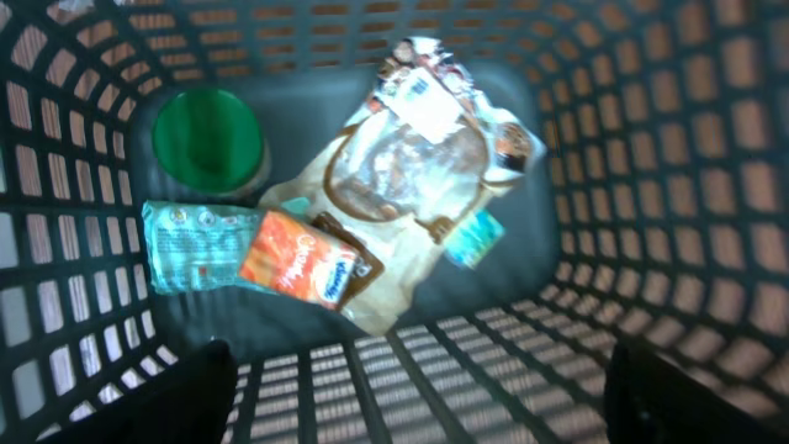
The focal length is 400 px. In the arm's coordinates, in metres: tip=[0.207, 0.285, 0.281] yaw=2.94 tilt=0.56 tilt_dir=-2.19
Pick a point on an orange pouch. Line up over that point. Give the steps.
Orange pouch: pixel (296, 267)
Where the gripper would land: (328, 284)
Error right in the picture: about -0.022 m
Error up in the picture: about 0.012 m
Picture right, in the arm's axes = (cos(yaw), sin(yaw)) = (cos(2.94), sin(2.94)) = (-0.980, 0.200)
Picture up, in the arm's axes = (-sin(yaw), cos(yaw)) = (-0.200, -0.980)
Move = error right * picture right + error up * picture up = -0.022 * (-0.980, 0.200) + 0.012 * (-0.200, -0.980) = (0.019, -0.016) m
Target = tip + move = (0.207, 0.285) + (0.019, -0.016) = (0.226, 0.269) m
Length of the move = sqrt(0.019^2 + (-0.016)^2) = 0.025 m
Lined up to begin with (within 0.02 m)? 0.025 >= 0.02, so no
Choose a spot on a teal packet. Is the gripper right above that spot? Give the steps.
Teal packet: pixel (185, 244)
Where the gripper would land: (328, 284)
Error right in the picture: about -0.103 m
Error up in the picture: about 0.026 m
Picture right, in the arm's axes = (cos(yaw), sin(yaw)) = (cos(2.94), sin(2.94)) = (-0.980, 0.200)
Picture up, in the arm's axes = (-sin(yaw), cos(yaw)) = (-0.200, -0.980)
Move = error right * picture right + error up * picture up = -0.103 * (-0.980, 0.200) + 0.026 * (-0.200, -0.980) = (0.096, -0.046) m
Target = tip + move = (0.207, 0.285) + (0.096, -0.046) = (0.303, 0.239) m
Length of the move = sqrt(0.096^2 + (-0.046)^2) = 0.106 m
Lined up (within 0.02 m)? 0.106 >= 0.02, so no
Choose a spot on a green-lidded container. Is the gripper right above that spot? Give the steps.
Green-lidded container: pixel (207, 139)
Where the gripper would land: (328, 284)
Error right in the picture: about -0.078 m
Error up in the picture: about 0.093 m
Picture right, in the arm's axes = (cos(yaw), sin(yaw)) = (cos(2.94), sin(2.94)) = (-0.980, 0.200)
Picture up, in the arm's axes = (-sin(yaw), cos(yaw)) = (-0.200, -0.980)
Move = error right * picture right + error up * picture up = -0.078 * (-0.980, 0.200) + 0.093 * (-0.200, -0.980) = (0.058, -0.107) m
Target = tip + move = (0.207, 0.285) + (0.058, -0.107) = (0.265, 0.178) m
Length of the move = sqrt(0.058^2 + (-0.107)^2) = 0.122 m
Lined up (within 0.02 m)? 0.122 >= 0.02, so no
